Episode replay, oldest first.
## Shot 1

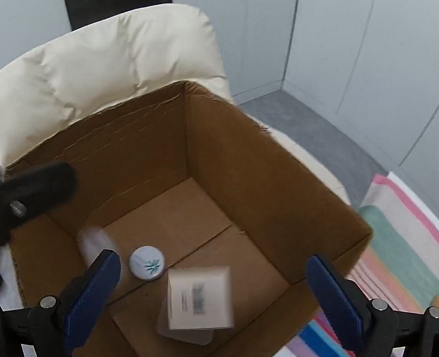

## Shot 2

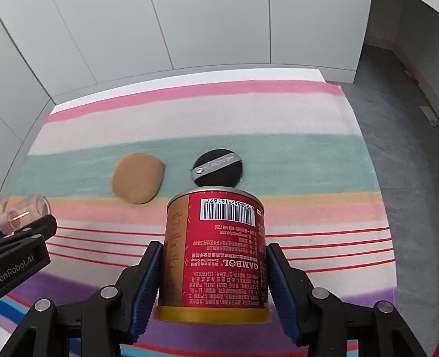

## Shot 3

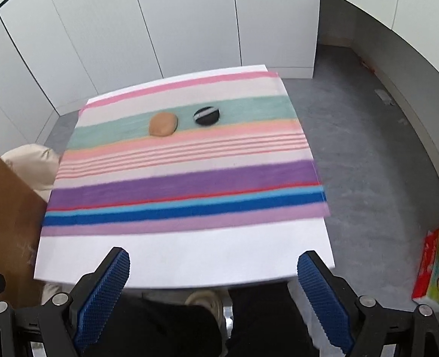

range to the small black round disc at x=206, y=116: 477 millimetres
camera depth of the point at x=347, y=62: 1399 millimetres
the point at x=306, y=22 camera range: 980 millimetres
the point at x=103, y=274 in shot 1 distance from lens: 87 millimetres
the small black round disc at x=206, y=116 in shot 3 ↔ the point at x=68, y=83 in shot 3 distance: 1338 millimetres
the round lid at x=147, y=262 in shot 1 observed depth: 336 millimetres
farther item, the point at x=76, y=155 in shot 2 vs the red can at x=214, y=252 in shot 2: the point at x=76, y=155 in shot 2
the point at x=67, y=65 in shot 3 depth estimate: 1116 millimetres
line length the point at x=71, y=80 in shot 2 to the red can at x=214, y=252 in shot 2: 1465 millimetres
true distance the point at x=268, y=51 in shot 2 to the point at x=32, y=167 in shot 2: 997 millimetres
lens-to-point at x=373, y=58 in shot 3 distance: 1295 millimetres
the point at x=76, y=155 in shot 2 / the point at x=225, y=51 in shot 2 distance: 882 millimetres
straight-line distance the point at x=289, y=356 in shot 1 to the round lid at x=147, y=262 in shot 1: 257 millimetres
